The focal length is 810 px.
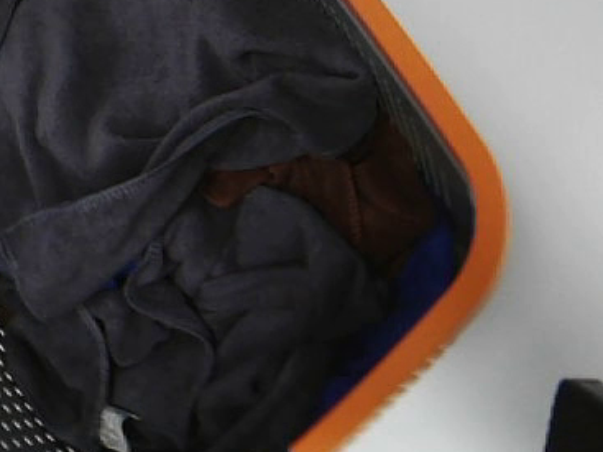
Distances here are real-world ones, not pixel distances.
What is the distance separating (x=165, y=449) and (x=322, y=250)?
0.470 ft

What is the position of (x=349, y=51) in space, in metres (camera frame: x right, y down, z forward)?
(0.021, -0.077, 0.363)

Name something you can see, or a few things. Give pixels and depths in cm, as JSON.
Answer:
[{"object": "dark grey towel", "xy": [150, 184], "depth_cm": 36.6}]

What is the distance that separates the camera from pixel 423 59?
280mm

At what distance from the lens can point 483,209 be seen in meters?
0.264

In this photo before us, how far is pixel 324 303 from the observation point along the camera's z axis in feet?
1.262

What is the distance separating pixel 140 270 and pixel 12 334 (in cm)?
9.2

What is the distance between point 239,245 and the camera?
1.370 ft

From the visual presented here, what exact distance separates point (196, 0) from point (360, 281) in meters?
0.154

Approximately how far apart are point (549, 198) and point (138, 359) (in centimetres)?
23.5

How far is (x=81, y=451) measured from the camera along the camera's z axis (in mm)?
416

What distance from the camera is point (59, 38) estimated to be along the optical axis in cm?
43.9

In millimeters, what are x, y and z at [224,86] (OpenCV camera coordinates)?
(-38, -69, 401)

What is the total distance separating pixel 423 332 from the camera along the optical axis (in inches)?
10.31

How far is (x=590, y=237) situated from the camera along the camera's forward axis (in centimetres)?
43.8

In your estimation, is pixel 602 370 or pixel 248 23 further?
pixel 602 370

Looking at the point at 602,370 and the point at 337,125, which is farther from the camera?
the point at 602,370

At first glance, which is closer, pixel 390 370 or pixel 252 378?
pixel 390 370
